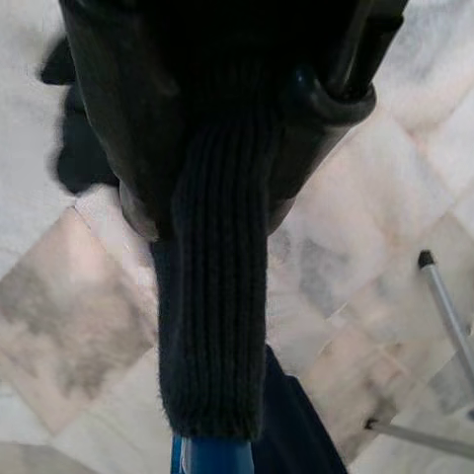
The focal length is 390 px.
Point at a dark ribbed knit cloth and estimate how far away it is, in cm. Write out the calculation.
Pixel: (211, 271)
Endpoints: (201, 436), (219, 122)
Apparent size = √((219 − 201)² + (436 − 122)²) = 315 px
True size ≈ 4.7 cm
Distance from the camera = focal length × true size / apparent size = 390 × 4.7 / 315 = 5.8 cm
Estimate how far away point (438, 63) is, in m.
0.671
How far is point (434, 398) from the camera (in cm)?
94.0
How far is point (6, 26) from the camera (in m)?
0.572
